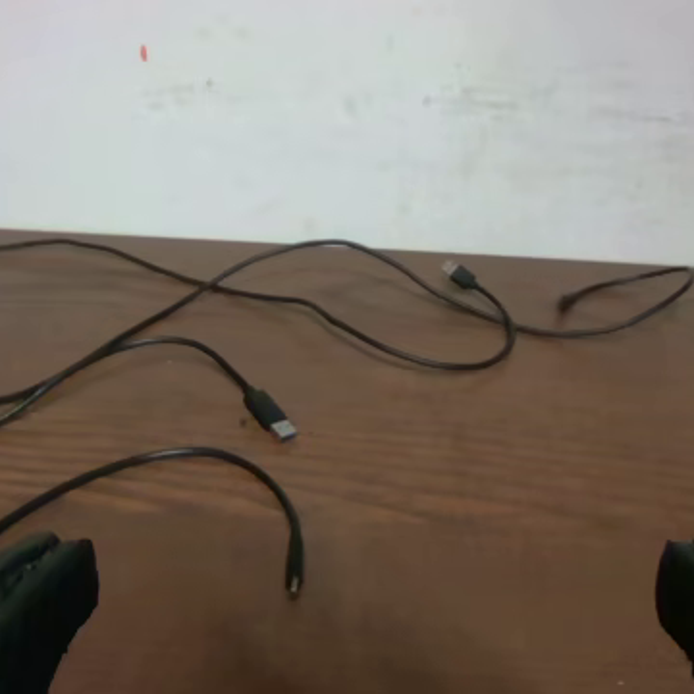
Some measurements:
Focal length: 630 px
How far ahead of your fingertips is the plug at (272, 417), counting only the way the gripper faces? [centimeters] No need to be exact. 25
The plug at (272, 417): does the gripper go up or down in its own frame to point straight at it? down
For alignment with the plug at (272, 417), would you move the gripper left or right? left
